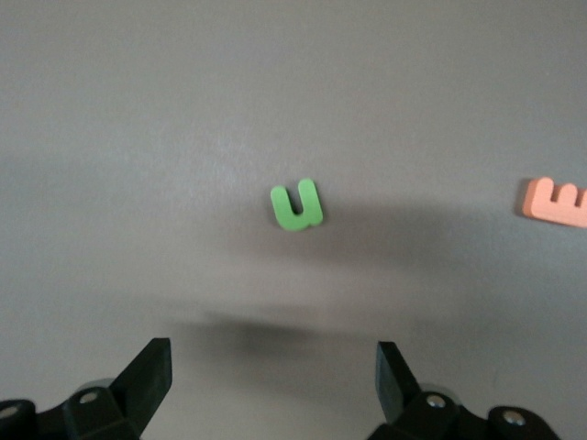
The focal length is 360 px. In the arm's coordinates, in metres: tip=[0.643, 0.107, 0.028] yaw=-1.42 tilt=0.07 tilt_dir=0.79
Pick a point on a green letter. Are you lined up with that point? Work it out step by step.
Green letter: at (312, 207)
Going straight down, the gripper lands at: (279, 336)
Offset right in the picture ≈ 0.020 m
Offset up in the picture ≈ 0.070 m
Picture right, in the arm's axes = (cos(yaw), sin(yaw)) = (cos(-1.42), sin(-1.42)) = (0.150, -0.989)
Picture up, in the arm's axes = (-sin(yaw), cos(yaw)) = (0.989, 0.150)
Move = offset right × picture right + offset up × picture up = 0.020 × (0.150, -0.989) + 0.070 × (0.989, 0.150) = (0.072, -0.009) m
Target = tip + move = (0.643, 0.107) + (0.072, -0.009) = (0.715, 0.098) m
Distance to move = √(0.072² + (-0.009)²) = 0.073 m
Lined up (within 0.02 m)? 0.073 ≥ 0.02, so no
